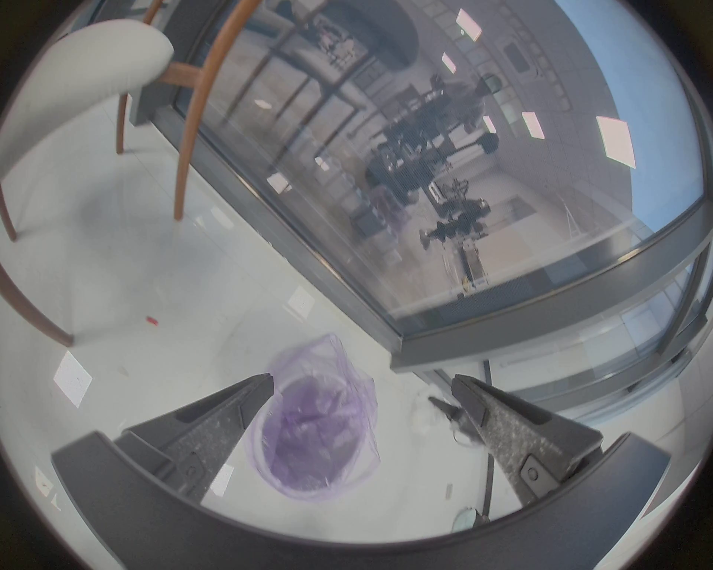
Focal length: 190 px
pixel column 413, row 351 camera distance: 82.6cm
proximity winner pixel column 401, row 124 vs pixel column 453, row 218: Pixel column 401, row 124
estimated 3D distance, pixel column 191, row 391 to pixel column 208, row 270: 31.5cm
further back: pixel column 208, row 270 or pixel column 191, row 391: Pixel column 208, row 270
